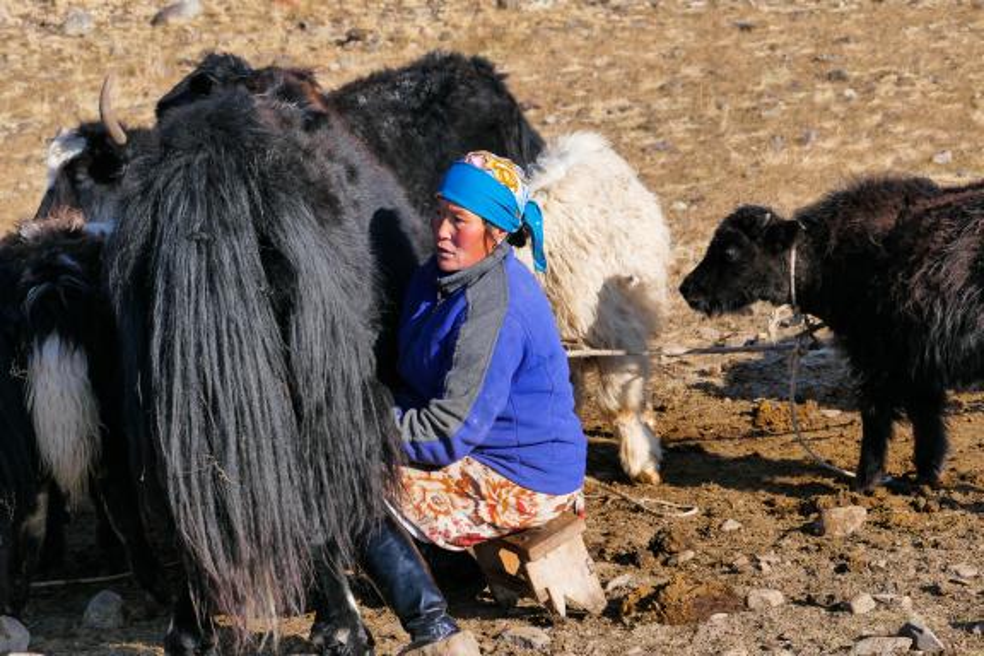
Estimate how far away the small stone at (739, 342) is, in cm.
1474.2
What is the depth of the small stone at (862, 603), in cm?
828.1
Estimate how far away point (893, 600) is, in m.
8.406
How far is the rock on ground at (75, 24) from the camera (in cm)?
2746.9
